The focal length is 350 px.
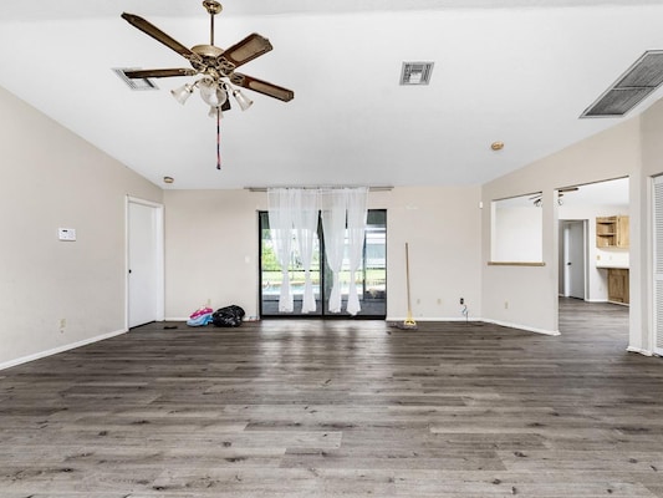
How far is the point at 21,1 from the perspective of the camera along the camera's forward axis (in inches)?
105

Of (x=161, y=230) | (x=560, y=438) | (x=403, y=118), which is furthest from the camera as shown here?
(x=161, y=230)

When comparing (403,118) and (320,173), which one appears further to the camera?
(320,173)

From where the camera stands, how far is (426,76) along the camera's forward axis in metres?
3.19

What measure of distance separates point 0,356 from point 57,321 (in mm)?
665

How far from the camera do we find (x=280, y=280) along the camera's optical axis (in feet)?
20.1

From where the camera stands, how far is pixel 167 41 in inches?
84.2

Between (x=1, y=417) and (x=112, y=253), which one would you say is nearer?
(x=1, y=417)

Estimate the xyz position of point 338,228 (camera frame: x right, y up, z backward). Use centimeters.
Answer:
(14, 35, -582)

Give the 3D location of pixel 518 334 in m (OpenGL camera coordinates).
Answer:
(2.64, -1.20, -4.74)

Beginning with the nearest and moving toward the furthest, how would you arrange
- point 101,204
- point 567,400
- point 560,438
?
1. point 560,438
2. point 567,400
3. point 101,204

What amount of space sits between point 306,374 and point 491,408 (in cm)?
164

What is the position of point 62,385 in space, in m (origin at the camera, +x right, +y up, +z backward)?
(-2.35, -1.20, -3.25)

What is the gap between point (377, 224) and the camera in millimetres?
6000

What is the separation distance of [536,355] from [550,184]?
238 centimetres

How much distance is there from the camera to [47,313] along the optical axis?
4.26 m

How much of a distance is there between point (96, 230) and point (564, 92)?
588 cm

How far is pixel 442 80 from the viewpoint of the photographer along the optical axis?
3237 millimetres

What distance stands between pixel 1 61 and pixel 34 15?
925 mm

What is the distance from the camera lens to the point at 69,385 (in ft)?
10.7

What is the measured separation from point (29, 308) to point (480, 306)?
608 cm

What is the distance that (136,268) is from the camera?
5.80 meters

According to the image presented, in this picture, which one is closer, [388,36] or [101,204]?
[388,36]
